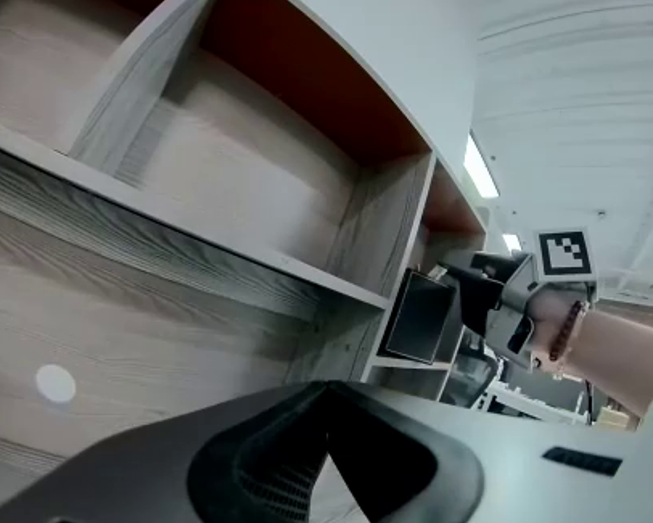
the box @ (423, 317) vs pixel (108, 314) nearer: pixel (108, 314)
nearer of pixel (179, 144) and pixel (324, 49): pixel (324, 49)
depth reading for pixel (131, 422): 21.5 cm
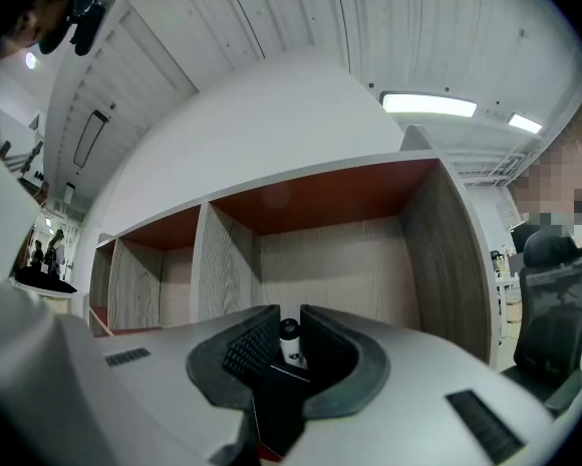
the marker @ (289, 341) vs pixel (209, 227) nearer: the marker @ (289, 341)
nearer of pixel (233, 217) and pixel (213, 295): pixel (213, 295)
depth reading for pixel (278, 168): 30.9 cm
